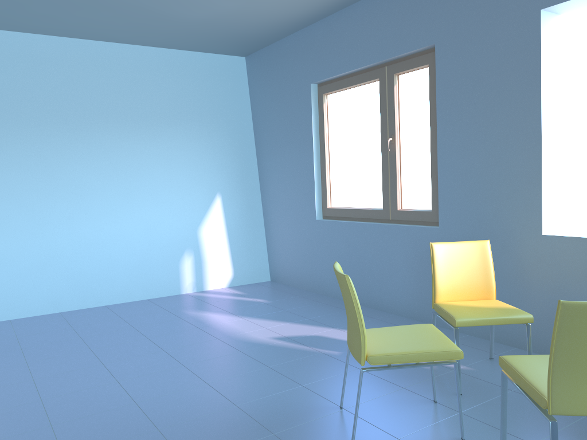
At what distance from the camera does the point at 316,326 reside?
3766 mm

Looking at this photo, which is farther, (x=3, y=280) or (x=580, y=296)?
(x=3, y=280)

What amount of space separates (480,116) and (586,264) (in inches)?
42.9

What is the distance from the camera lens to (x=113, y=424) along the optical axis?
7.67ft

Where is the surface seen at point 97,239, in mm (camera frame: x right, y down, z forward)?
(-1807, 177, 4692)

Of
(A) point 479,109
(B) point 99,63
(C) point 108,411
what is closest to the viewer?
(C) point 108,411

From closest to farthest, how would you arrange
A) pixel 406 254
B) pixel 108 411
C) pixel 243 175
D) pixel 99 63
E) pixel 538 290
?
pixel 108 411, pixel 538 290, pixel 406 254, pixel 99 63, pixel 243 175

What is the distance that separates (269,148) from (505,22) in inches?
113

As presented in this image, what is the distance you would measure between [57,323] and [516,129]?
12.3ft

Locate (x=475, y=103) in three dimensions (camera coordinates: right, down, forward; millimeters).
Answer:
(1160, -743, 3239)

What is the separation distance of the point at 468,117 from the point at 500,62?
0.38 m

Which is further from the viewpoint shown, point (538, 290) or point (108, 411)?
point (538, 290)

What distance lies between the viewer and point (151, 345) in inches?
138

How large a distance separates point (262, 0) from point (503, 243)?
8.37ft

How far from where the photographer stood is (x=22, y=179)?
4.39 metres

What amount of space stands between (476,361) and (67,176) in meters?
3.71

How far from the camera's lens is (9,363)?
128 inches

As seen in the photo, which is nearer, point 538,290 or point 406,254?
point 538,290

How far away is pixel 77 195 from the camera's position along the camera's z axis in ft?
15.2

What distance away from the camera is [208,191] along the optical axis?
5321mm

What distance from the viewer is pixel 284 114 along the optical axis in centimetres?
512

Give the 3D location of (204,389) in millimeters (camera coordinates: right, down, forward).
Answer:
(-468, 899, 2688)

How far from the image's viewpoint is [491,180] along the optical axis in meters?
3.18
